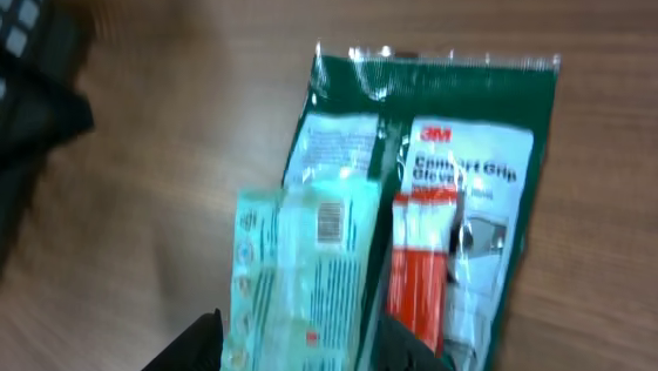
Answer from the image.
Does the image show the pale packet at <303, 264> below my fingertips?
Nope.
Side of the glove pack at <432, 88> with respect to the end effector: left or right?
I'd say right.
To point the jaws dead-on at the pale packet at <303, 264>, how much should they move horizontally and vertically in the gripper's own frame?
You'd move 0.2 cm right and 4.3 cm down.
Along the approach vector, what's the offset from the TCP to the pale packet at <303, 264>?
I'd say 9.0 cm.
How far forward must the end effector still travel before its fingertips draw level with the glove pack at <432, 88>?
15.6 cm in the pointing direction.
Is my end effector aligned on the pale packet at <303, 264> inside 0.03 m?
nope
